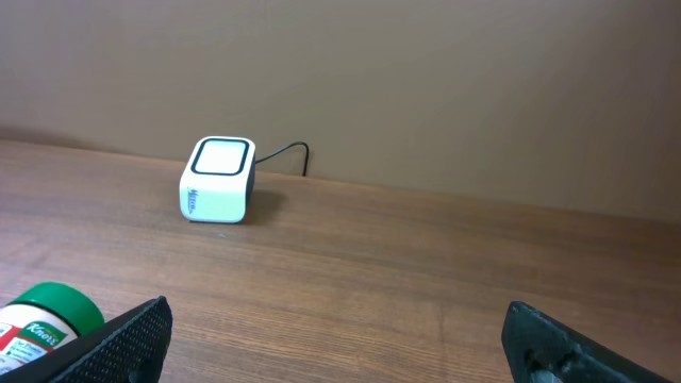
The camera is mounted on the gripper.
Relative to the white barcode scanner, is steering to the right a move toward or away from it?

away from

Which way does the white barcode scanner travel if it's shoved outward, away from the photo's middle, right or left?

left

Splitting the photo down the middle, which half would be safe to throw away if the jar is needed, left or right?

right

Cutting away the image from the bottom up, is the jar gone before the white barcode scanner?

yes

If this image were displayed normally, would the jar show up on the right or left half?

left

Compared with the jar, does the white barcode scanner need the focus ring turned more toward minimum focus?

no

